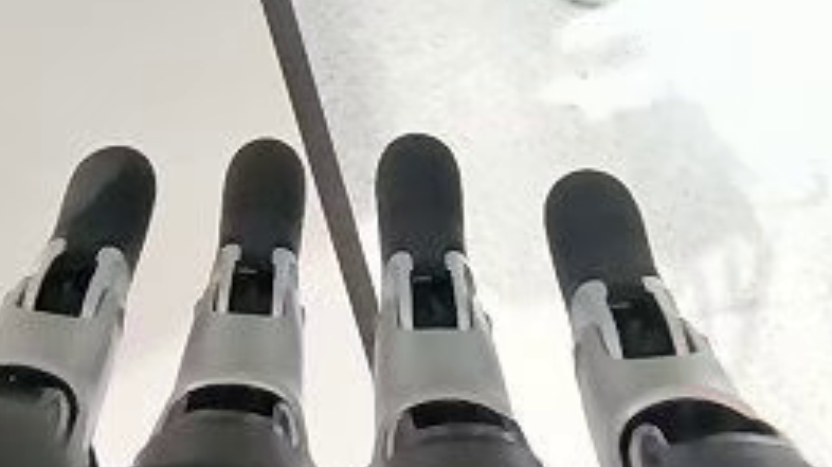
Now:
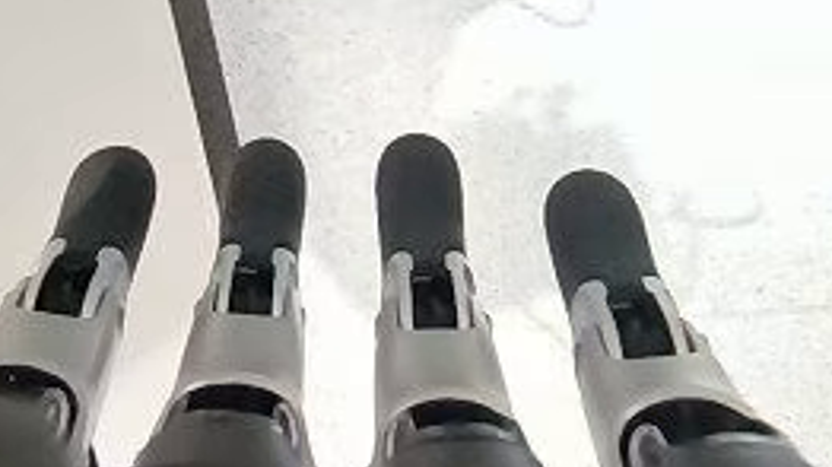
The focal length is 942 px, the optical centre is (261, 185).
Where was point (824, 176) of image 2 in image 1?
out of view
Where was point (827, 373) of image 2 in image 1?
out of view
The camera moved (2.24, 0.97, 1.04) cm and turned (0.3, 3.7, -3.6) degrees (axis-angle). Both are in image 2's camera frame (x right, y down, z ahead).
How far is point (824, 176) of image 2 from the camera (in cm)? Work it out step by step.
In image 1: out of view, so can't triangulate
Depth by eye ≈ 49.5 cm
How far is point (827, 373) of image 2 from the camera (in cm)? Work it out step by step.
In image 1: out of view, so can't triangulate
Depth by eye ≈ 51.4 cm
